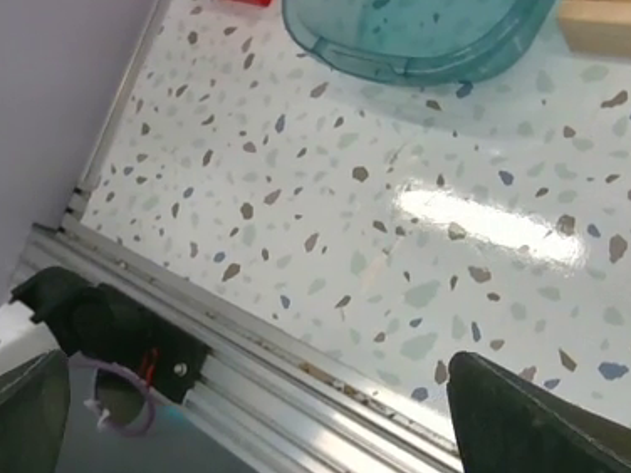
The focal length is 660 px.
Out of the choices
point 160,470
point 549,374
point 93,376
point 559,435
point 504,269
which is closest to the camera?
point 559,435

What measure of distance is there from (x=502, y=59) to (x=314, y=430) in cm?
35.0

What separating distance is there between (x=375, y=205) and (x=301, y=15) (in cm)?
18.8

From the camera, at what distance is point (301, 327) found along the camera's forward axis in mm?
627

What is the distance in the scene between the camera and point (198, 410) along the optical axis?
2.167 ft

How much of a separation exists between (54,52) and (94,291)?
39.5 cm

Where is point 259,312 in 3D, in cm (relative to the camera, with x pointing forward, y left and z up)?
(65.9, 5.7, -7.7)

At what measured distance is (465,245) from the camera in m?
0.561

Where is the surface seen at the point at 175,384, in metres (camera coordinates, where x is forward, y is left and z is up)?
(0.679, 0.148, -0.156)

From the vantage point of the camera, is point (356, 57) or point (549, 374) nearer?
point (549, 374)

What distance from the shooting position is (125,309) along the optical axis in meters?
0.662

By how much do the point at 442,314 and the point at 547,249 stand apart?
0.097 metres

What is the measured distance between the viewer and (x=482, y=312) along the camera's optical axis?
1.762 ft

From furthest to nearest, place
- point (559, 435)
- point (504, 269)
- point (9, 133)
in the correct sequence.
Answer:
1. point (9, 133)
2. point (504, 269)
3. point (559, 435)

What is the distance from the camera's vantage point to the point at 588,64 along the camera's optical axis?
548 mm

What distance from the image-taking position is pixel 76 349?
24.45 inches

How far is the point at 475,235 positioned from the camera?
559mm

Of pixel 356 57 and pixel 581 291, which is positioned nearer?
pixel 581 291

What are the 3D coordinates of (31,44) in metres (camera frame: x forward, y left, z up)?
(0.831, 0.363, 0.245)

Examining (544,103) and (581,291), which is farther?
(544,103)

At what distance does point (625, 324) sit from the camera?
48.0 cm

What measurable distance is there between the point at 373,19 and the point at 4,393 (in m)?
0.631

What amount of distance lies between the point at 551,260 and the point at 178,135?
1.522ft
